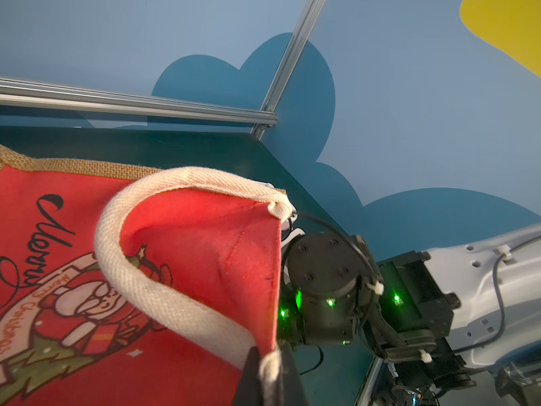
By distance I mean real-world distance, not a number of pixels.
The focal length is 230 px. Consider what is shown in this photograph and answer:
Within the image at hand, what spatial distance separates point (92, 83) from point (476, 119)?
0.812m

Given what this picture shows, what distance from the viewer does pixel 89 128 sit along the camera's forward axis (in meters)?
0.489

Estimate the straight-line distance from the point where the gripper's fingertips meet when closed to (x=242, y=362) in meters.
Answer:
0.013

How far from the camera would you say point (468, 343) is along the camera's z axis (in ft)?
0.618

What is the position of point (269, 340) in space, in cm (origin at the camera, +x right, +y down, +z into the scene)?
(0.0, 5.1, 8.7)

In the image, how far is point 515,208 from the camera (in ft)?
1.632

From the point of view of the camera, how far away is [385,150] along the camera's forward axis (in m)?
0.627

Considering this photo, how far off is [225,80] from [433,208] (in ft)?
2.096

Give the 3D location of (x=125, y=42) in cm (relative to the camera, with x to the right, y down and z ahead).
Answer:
(-28.5, -29.3, 46.2)

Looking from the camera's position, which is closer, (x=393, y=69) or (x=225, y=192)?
(x=225, y=192)

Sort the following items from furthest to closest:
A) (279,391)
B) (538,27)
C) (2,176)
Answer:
(538,27) → (2,176) → (279,391)

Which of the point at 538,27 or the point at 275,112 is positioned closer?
the point at 538,27

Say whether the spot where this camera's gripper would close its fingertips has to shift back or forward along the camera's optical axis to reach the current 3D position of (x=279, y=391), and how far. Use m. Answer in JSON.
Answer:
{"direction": "back", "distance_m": 0.022}

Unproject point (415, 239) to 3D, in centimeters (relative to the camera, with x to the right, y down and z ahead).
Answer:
(39.1, 9.4, 61.6)

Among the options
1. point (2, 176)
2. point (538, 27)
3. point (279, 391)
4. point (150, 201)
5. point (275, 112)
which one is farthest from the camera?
point (275, 112)

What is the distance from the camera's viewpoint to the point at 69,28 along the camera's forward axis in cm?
40.2

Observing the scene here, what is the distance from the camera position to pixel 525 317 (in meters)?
0.192

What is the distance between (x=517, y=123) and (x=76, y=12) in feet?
2.768

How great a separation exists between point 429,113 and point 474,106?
0.080 m

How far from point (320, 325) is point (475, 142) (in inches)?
23.28

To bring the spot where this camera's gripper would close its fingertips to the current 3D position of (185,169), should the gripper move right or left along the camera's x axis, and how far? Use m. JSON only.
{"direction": "left", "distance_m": 0.057}

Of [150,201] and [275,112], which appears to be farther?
[275,112]

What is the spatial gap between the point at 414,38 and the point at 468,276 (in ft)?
1.886

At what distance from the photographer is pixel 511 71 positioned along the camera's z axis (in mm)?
481

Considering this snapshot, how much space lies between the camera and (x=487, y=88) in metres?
0.503

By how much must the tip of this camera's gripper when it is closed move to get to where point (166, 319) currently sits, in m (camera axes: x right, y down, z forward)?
(-0.050, -0.003, 0.016)

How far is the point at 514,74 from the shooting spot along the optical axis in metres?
0.480
